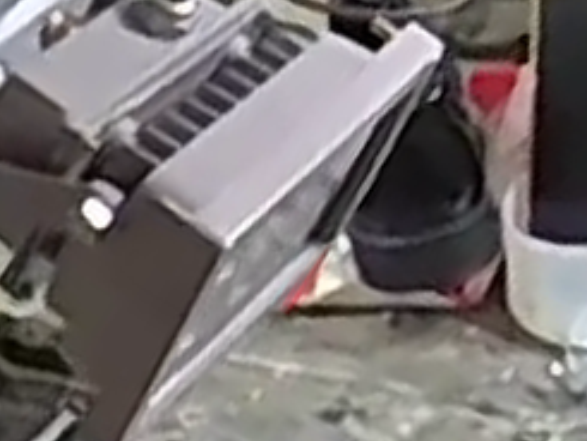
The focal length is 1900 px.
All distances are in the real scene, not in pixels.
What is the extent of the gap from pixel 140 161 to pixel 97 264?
0.026 meters

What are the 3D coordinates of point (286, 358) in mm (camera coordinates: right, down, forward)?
(-3, 68, 938)

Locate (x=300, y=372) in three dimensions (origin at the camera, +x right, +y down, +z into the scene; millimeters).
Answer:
(4, 74, 929)

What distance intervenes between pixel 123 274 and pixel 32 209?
3.1 cm

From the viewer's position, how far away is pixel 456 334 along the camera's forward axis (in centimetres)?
92.6

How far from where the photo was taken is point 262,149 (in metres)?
0.459

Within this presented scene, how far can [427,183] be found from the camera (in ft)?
2.860

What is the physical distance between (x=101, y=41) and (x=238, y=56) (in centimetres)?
3.6

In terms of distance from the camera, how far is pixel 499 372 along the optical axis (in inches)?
35.13

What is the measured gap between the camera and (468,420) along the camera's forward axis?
2.863ft

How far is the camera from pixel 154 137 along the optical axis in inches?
17.87

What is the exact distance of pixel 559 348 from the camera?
893 millimetres

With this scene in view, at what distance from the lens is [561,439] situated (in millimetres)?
837

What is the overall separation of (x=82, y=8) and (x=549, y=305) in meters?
0.413

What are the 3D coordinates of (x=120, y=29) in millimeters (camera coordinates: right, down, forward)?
(-44, -48, 480)

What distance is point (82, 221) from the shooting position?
0.443 meters

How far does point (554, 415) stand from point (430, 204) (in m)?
0.112
